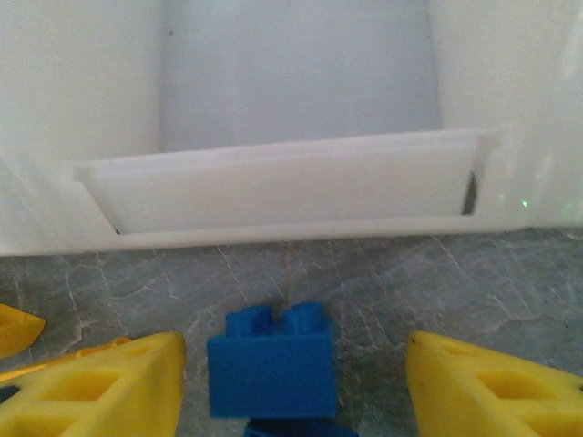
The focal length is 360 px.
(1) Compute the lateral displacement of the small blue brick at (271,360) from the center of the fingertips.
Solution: About 0.6 cm left.
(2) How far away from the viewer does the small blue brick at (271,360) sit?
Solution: It's 8.7 cm away.
